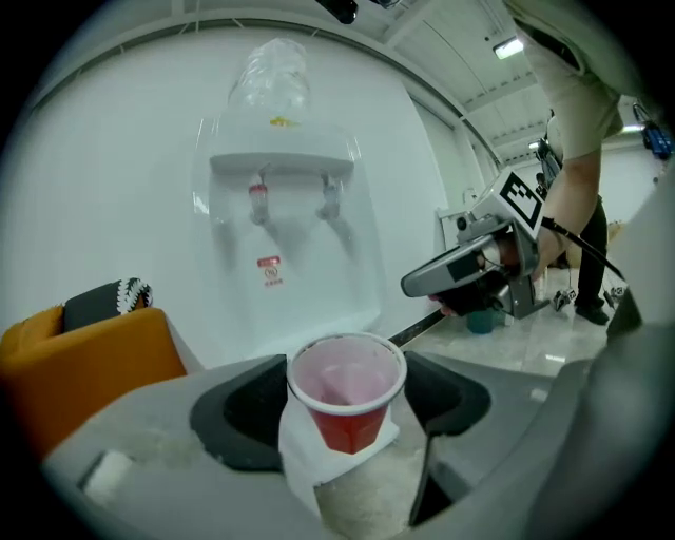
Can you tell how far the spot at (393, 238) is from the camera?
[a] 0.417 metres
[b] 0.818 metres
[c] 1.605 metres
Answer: b
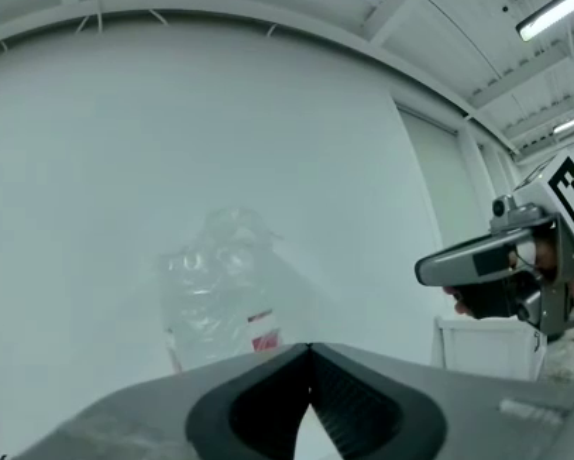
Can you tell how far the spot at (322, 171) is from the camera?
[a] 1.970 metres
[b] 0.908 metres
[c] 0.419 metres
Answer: b
